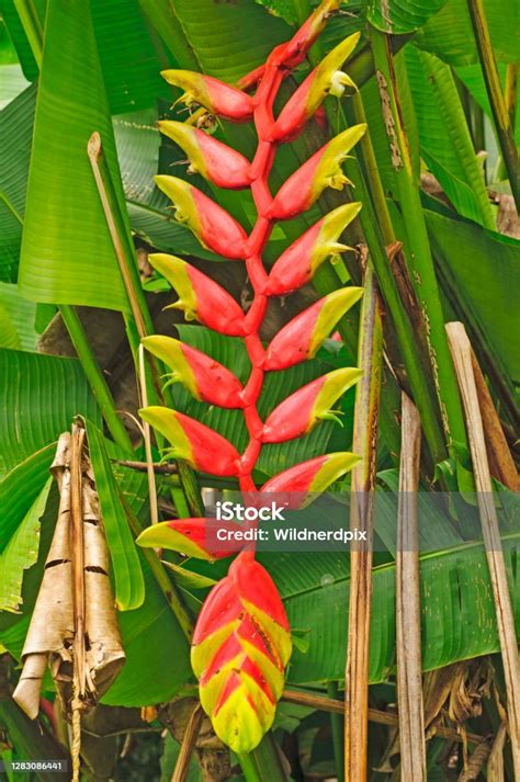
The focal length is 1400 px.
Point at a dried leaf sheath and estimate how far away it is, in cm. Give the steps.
Position in the image: (61, 601)
Opposite edges: (66, 704), (70, 437)
Span in the image = √((70 - 66)² + (704 - 437)²) = 267 px
True span ≈ 24.9 cm
Distance from the camera = focal length · true span / span in the image = 1400 · 24.9 / 267 = 130.6 cm
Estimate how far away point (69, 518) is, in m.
1.339
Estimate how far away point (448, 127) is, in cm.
170.8
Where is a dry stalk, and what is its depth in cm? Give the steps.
Position in the image: (362, 551)
Opposite edges: (353, 779), (371, 270)
Span in the image = √((371 - 353)² + (779 - 270)²) = 509 px
True span ≈ 50.4 cm
Distance from the camera = focal length · true span / span in the image = 1400 · 50.4 / 509 = 138.6 cm
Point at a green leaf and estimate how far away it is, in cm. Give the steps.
Position in the image: (115, 527)
Opposite edges: (89, 421), (135, 608)
Span in the image = √((135 - 89)² + (608 - 421)²) = 193 px
True span ≈ 18.5 cm
Distance from the camera = focal length · true span / span in the image = 1400 · 18.5 / 193 = 134.2 cm
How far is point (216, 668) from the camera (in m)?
1.321
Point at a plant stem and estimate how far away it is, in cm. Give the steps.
Position in the image: (417, 242)
Opposite edges: (377, 32), (450, 450)
Span in the image = √((450 - 377)² + (450 - 32)²) = 424 px
True span ≈ 43.6 cm
Distance from the camera = focal length · true span / span in the image = 1400 · 43.6 / 424 = 144.0 cm
